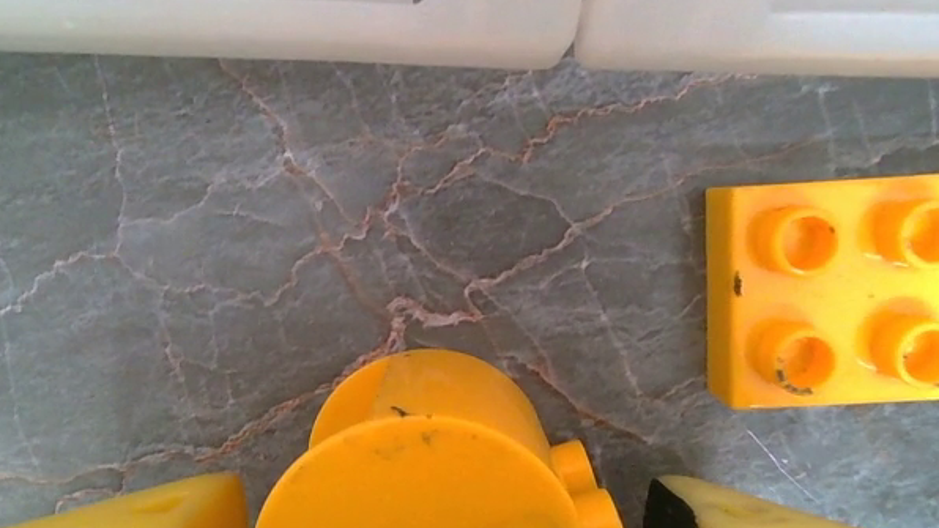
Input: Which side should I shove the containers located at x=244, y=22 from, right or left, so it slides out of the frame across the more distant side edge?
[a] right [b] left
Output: [b]
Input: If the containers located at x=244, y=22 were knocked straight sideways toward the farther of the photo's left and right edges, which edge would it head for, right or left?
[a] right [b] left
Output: [a]
